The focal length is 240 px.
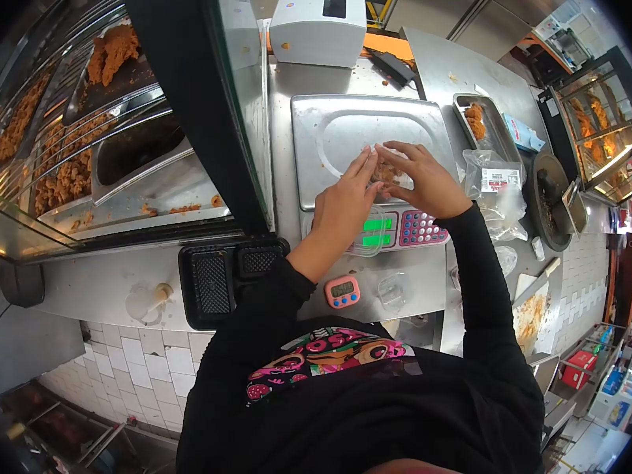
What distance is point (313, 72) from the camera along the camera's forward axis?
54.1 cm

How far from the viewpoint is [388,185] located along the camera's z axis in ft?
1.209

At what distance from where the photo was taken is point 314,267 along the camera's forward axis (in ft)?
1.022

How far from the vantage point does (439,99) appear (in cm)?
55.4

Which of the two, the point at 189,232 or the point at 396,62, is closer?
the point at 189,232

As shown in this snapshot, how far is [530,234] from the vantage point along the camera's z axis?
55.9cm

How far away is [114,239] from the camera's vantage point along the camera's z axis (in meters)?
0.329

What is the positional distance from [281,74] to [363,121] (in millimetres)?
305

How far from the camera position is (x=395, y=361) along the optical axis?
0.760 ft

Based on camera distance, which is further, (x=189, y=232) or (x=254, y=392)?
(x=189, y=232)

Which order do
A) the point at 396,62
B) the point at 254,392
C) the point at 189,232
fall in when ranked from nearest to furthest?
the point at 254,392 → the point at 189,232 → the point at 396,62

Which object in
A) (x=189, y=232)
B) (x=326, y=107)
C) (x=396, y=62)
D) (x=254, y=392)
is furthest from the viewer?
(x=396, y=62)

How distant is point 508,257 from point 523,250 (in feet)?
0.614

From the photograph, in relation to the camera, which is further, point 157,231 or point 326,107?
point 326,107

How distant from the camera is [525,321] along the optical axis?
1.781ft

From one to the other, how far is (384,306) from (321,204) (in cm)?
29.8

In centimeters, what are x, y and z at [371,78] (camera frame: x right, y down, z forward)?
(14.9, -42.2, 53.4)

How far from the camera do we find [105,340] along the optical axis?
1.045 m

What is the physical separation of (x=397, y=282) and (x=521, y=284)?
18.10 inches

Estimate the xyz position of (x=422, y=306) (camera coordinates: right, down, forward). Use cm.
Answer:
(25.3, 16.2, 51.9)

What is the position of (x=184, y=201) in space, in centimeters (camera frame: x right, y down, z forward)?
(-21.6, -6.1, 35.9)

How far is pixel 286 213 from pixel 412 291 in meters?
0.358

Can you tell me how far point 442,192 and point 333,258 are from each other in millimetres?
170
